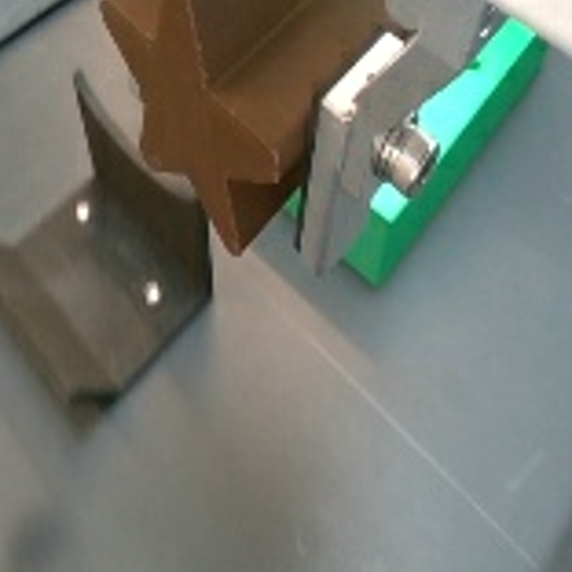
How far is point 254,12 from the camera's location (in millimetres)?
123

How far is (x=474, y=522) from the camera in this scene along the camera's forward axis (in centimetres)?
31.0

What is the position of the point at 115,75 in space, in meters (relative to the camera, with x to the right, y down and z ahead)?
(-0.143, -0.133, 0.462)

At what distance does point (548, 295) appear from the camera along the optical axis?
0.377m

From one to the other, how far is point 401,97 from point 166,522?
0.240 metres

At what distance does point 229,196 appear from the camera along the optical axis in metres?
0.133

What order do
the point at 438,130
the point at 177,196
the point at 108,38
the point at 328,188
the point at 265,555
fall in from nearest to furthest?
the point at 328,188 → the point at 265,555 → the point at 177,196 → the point at 438,130 → the point at 108,38

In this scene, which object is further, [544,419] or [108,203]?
[108,203]

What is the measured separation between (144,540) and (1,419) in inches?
4.09

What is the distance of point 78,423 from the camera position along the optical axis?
12.64 inches

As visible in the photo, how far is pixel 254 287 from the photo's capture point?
370 mm

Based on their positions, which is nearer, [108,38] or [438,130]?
[438,130]

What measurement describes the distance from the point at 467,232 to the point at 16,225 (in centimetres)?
31.1

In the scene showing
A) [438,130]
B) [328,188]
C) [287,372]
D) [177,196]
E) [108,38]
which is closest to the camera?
[328,188]

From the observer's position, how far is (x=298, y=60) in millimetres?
125

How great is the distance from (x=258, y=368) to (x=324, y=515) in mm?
74

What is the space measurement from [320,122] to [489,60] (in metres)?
0.332

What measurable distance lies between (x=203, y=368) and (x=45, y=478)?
100 millimetres

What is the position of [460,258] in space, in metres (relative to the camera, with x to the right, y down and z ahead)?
(0.112, -0.014, 0.388)

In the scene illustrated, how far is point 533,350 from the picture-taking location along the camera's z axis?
1.175ft

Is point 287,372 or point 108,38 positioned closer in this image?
point 287,372

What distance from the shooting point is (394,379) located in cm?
34.5

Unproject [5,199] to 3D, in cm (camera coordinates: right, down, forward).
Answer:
(-20.5, -4.7, 39.5)
